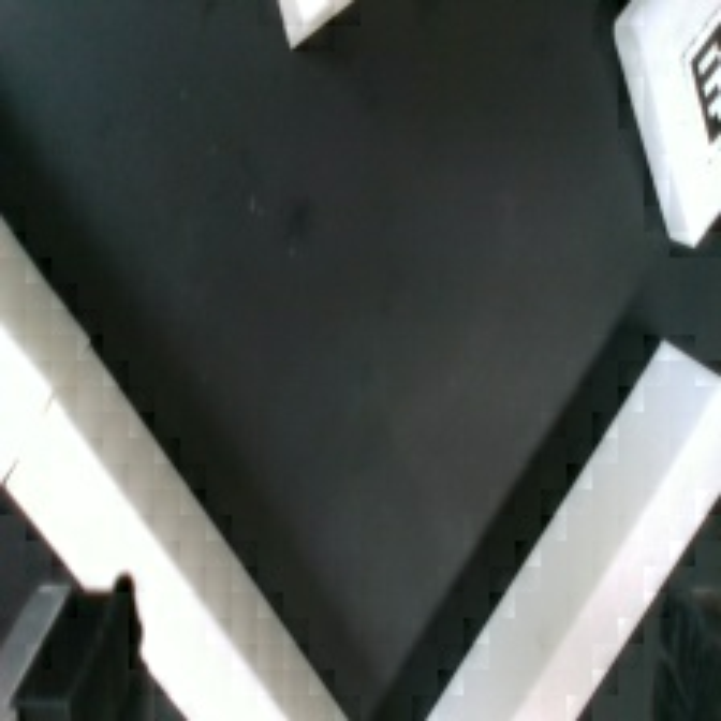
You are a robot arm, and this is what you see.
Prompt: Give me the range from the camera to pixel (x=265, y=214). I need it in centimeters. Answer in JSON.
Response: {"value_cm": 16.8}

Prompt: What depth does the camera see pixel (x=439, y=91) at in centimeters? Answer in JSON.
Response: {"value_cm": 17.3}

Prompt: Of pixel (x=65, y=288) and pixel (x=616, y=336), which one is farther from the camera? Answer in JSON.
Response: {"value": "pixel (x=616, y=336)"}

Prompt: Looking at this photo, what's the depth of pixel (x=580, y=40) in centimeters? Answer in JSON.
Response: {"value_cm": 18.0}

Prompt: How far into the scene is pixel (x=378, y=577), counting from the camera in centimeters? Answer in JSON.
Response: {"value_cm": 19.6}

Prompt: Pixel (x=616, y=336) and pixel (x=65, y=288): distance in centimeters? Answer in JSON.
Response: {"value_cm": 19.7}

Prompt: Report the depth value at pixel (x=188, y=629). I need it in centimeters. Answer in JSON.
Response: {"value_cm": 15.1}

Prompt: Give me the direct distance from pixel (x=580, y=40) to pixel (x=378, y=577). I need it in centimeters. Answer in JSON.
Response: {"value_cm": 13.2}

